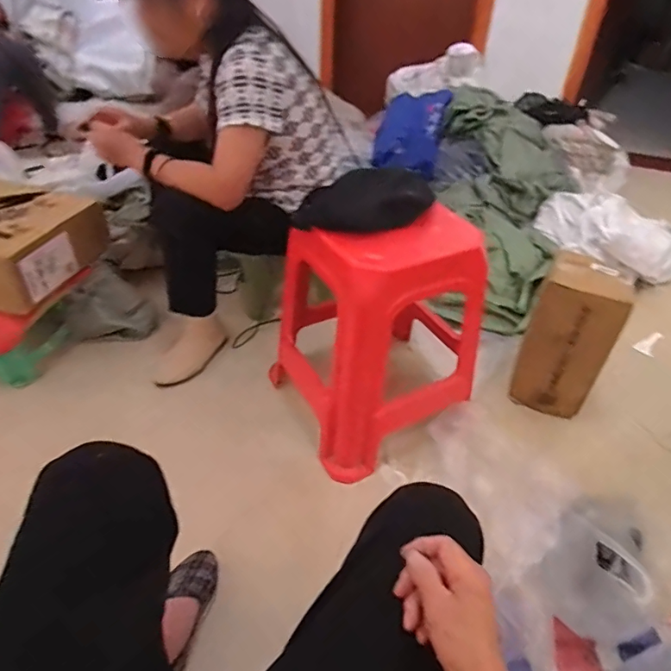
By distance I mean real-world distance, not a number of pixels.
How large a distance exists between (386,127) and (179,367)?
4.527ft

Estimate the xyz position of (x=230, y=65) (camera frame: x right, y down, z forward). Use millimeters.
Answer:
(-207, -544, 1008)

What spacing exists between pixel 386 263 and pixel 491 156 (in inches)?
57.11

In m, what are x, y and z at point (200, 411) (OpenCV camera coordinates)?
(-0.333, 0.190, 1.264)

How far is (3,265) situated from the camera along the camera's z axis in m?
1.102

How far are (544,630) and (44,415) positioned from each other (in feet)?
3.940

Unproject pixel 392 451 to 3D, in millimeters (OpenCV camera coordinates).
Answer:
(135, 267, 1130)

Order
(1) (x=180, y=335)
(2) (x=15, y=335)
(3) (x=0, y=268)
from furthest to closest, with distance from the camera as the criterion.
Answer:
(1) (x=180, y=335)
(2) (x=15, y=335)
(3) (x=0, y=268)

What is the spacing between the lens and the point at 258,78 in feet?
3.370

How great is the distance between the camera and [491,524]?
0.892 metres

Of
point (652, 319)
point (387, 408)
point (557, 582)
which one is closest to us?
point (557, 582)

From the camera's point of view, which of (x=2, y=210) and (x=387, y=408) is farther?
(x=2, y=210)

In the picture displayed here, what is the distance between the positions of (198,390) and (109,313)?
34.6 centimetres

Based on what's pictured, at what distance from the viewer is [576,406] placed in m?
1.171

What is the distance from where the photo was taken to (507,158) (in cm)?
209.1

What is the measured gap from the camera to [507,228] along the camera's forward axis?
1.758 metres

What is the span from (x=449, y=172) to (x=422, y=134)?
0.218m

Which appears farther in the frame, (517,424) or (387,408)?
(517,424)

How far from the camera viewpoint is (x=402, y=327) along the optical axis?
4.284 ft

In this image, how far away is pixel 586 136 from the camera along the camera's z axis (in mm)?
2334

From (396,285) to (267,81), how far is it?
1.762ft

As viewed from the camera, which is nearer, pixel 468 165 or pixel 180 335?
pixel 180 335

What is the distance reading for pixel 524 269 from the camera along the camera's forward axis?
156.4 cm
